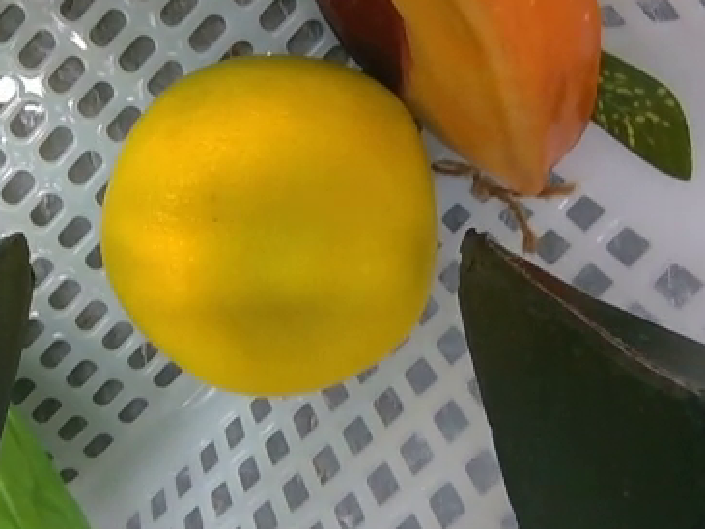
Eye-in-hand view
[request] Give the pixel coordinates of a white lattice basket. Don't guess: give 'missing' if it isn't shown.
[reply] (221,510)
